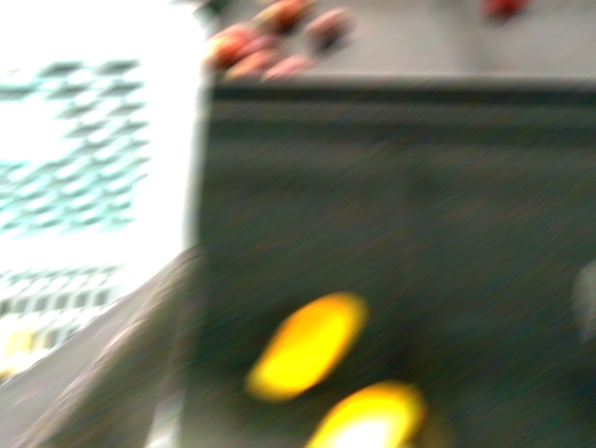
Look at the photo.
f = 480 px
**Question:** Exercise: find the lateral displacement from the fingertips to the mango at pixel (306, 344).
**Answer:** 0.051 meters left

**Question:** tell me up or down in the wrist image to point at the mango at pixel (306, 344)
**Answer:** down

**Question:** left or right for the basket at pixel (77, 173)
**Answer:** left

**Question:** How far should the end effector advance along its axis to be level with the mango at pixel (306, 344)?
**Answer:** 0.235 meters

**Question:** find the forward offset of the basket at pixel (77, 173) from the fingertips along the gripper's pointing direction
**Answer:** 0.214 meters

